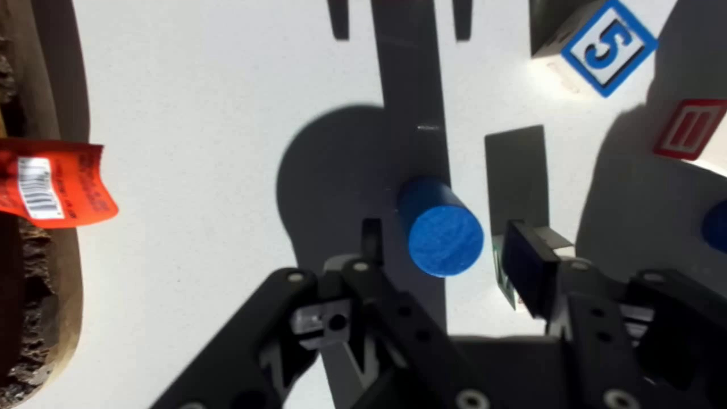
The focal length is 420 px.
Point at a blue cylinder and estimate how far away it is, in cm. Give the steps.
Position in the image: (443, 229)
Edges: (408, 251), (461, 203)
Span in pixels = √((461 - 408)² + (251 - 203)²) = 72 px
Real span ≈ 2.6 cm
Distance = focal length × real span / span in pixels = 420 × 2.6 / 72 = 15.2 cm
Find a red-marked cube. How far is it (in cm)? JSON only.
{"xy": [693, 142], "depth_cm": 18.9}
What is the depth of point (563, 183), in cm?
21.5
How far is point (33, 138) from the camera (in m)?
0.156
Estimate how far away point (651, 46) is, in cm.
17.0
